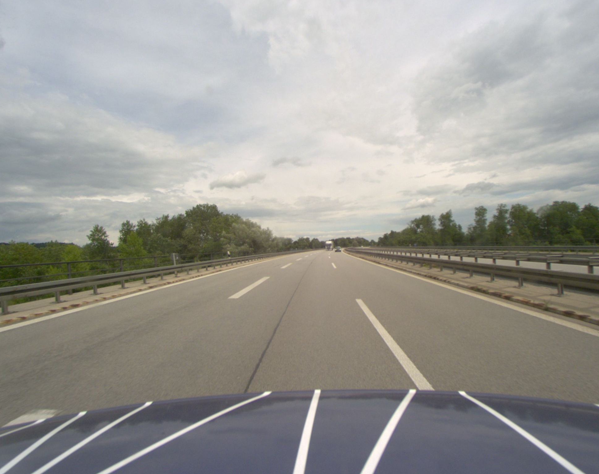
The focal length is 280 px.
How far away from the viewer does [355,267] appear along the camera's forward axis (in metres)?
20.0

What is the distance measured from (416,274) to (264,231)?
2015 inches

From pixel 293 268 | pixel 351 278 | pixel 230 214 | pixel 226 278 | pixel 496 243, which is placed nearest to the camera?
pixel 351 278

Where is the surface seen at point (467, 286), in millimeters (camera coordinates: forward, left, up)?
(9400, -5925, -1739)

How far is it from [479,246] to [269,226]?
40.0 metres

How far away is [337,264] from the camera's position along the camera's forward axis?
936 inches

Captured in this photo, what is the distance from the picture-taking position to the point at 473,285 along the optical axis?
9446mm

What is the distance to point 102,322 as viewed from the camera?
6759mm

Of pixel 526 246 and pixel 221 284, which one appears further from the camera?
pixel 526 246

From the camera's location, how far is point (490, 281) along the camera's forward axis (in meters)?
9.53

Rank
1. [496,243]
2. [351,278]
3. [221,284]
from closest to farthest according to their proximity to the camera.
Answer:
[221,284], [351,278], [496,243]

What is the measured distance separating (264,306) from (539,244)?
30047 millimetres

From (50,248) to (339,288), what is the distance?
89.0 metres

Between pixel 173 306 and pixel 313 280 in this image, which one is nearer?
pixel 173 306

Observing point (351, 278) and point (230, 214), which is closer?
point (351, 278)

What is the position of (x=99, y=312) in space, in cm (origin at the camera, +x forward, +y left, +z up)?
(783, 532, -204)

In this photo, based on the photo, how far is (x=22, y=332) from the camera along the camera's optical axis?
6427 millimetres

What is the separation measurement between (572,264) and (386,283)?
6.04 metres

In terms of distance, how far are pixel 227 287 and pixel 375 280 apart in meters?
6.60

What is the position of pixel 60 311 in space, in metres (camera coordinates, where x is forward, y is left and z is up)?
(7.86, 6.33, -1.99)

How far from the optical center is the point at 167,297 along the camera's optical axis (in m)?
9.92

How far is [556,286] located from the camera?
598 centimetres

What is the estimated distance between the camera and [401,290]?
9.88 meters
